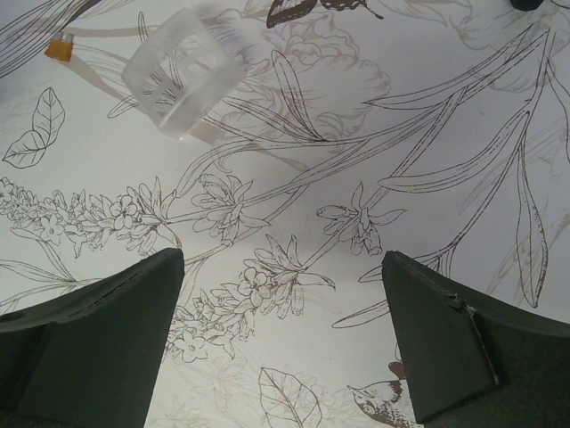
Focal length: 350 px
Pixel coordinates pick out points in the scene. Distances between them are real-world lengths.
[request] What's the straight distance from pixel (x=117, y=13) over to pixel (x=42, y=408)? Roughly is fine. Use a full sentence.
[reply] The actual distance between pixel (x=117, y=13) and pixel (x=42, y=408) is close to 0.25 m.
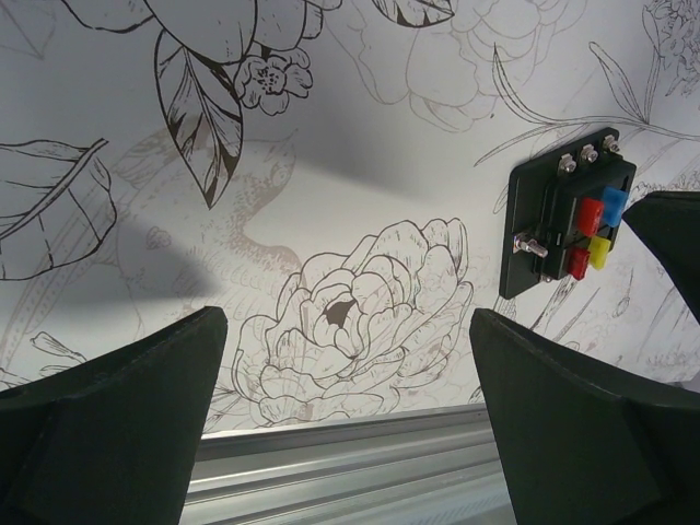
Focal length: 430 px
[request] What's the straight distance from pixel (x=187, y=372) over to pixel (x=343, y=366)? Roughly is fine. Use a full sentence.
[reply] The actual distance between pixel (x=187, y=372) and pixel (x=343, y=366) is close to 0.11 m.
